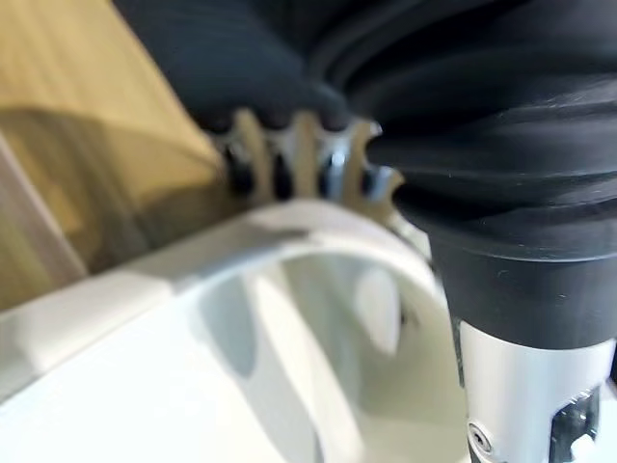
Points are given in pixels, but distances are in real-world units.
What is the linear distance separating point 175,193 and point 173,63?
0.100 metres

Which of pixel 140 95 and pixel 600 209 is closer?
pixel 600 209

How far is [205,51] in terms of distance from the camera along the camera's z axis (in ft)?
0.244

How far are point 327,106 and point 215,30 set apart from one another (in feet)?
0.127

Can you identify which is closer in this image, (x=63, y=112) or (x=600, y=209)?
(x=600, y=209)

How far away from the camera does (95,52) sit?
0.147m

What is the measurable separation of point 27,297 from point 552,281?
18.7 centimetres

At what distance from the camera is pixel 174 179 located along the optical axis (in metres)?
0.170

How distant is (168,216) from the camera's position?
16.7 centimetres

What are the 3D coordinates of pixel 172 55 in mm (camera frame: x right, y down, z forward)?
(-37, -50, 77)

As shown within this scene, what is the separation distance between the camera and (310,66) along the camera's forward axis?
70 mm

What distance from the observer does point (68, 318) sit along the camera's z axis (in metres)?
0.105

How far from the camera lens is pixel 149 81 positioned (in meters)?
0.162

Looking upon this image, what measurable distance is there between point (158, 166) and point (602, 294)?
187 millimetres

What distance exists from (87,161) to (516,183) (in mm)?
175

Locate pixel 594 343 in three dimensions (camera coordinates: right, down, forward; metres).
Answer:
(0.068, 0.023, 0.074)

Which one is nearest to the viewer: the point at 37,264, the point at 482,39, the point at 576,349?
the point at 482,39

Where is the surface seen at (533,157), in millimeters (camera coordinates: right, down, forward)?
(37, -15, 51)

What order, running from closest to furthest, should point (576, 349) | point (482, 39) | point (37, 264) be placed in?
point (482, 39), point (576, 349), point (37, 264)

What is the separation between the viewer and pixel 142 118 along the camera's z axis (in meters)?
0.160

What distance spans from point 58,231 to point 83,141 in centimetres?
4.5

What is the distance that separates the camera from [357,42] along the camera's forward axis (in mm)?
60
